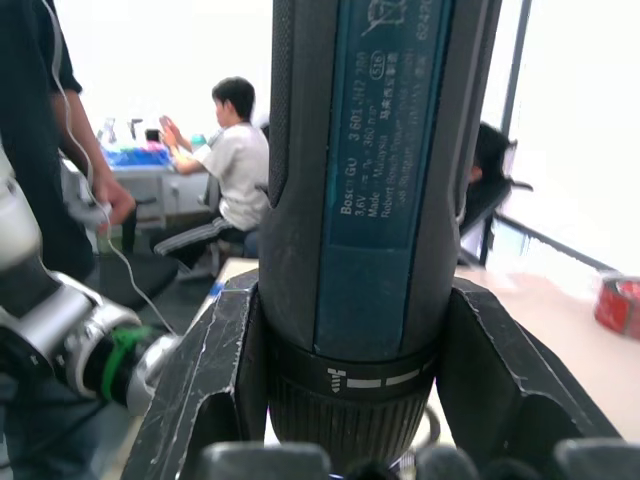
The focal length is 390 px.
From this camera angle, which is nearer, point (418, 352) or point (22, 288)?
point (418, 352)

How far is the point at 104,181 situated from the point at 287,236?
0.840 meters

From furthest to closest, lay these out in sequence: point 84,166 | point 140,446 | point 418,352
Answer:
point 84,166, point 418,352, point 140,446

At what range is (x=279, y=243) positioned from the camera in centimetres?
6.7

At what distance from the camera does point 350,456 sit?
82mm

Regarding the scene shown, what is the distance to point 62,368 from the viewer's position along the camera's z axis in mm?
278

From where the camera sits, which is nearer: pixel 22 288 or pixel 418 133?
pixel 418 133

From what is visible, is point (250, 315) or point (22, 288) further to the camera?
point (22, 288)

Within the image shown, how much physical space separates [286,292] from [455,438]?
4.4cm

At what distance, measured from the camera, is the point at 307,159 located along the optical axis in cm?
6.1

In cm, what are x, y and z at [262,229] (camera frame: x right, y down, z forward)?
(-1.1, -0.1, 7.2)

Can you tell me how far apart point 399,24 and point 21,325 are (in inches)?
12.46

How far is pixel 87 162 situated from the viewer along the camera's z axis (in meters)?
0.759

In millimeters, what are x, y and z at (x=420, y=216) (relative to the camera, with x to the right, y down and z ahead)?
(15, -3, 62)

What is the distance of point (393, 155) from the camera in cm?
5.9

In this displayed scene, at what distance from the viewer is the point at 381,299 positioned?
6.6 cm

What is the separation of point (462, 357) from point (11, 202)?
29.3 cm

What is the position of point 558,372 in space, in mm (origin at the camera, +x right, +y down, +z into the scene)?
(36, 21, 60)

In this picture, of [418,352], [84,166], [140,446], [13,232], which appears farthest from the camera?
[84,166]

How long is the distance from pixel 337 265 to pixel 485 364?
2.9 cm

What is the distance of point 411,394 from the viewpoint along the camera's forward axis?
0.253ft

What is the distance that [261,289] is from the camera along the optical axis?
0.249ft
